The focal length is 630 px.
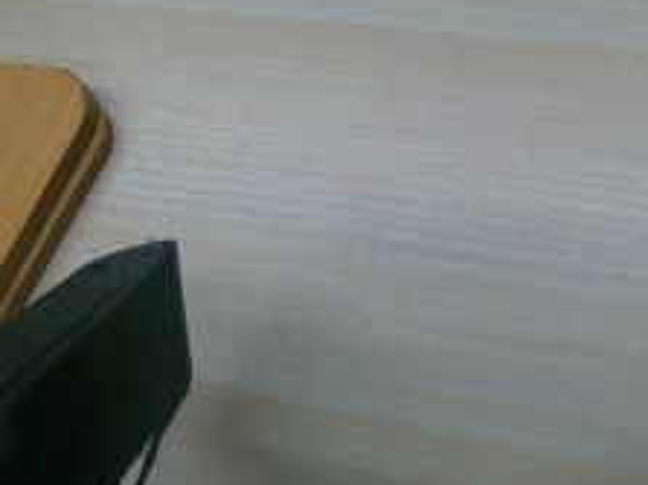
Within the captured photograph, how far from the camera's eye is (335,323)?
0.109m

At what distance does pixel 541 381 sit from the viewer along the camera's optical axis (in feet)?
0.318

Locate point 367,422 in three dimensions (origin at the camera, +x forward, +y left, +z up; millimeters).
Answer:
(101, -7, -28)

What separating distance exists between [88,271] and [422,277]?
55 millimetres

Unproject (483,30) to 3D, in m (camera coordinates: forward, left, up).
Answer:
(0.132, -0.035, 0.046)

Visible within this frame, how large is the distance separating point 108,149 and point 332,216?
5.0 cm

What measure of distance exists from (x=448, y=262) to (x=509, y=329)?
16mm

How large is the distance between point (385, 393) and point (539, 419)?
2.5 cm

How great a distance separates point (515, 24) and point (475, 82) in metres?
0.018

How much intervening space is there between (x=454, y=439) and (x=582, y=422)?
0.020 m

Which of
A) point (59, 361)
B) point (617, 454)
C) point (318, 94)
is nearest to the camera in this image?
point (59, 361)

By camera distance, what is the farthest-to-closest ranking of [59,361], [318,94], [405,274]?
[318,94] → [405,274] → [59,361]

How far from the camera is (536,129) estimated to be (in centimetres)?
11.8

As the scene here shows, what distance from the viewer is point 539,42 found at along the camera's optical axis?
0.127m

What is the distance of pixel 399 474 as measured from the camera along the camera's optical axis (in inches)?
3.78

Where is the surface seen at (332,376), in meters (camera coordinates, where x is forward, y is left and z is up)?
(0.105, -0.002, -0.022)

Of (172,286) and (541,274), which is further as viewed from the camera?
(541,274)

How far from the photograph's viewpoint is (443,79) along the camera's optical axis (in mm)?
128

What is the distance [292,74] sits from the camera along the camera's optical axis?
5.38 inches

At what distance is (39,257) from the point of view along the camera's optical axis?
0.408ft

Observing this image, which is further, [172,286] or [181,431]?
[181,431]

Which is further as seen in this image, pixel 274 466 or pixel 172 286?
pixel 274 466

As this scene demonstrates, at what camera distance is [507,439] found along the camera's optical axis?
94 millimetres
